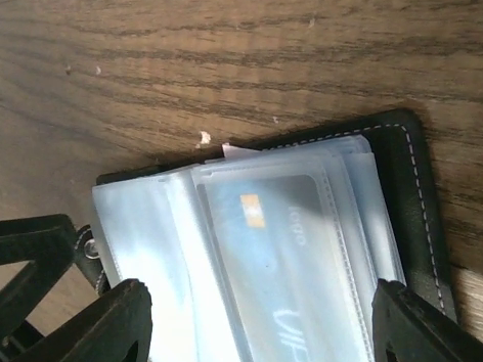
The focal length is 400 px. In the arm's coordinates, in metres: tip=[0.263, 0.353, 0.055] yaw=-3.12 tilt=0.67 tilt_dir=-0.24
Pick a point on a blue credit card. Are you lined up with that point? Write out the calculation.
Blue credit card: at (287, 283)
Spot straight below the gripper: (313, 263)
Offset right in the picture ~ -0.008 m
Offset up in the picture ~ -0.011 m
Picture right, in the arm's axes = (cos(yaw), sin(yaw)) = (cos(-3.12), sin(-3.12)) = (-1.000, -0.022)
Picture up, in the arm's axes = (-sin(yaw), cos(yaw)) = (0.022, -1.000)
Move = offset right * picture right + offset up * picture up = -0.008 * (-1.000, -0.022) + (-0.011) * (0.022, -1.000) = (0.008, 0.011) m
Target = tip + move = (0.263, 0.353) + (0.008, 0.011) = (0.271, 0.364) m
Length of the move = sqrt(0.008**2 + 0.011**2) = 0.014 m
Lined up (within 0.02 m)? 0.014 < 0.02, so yes
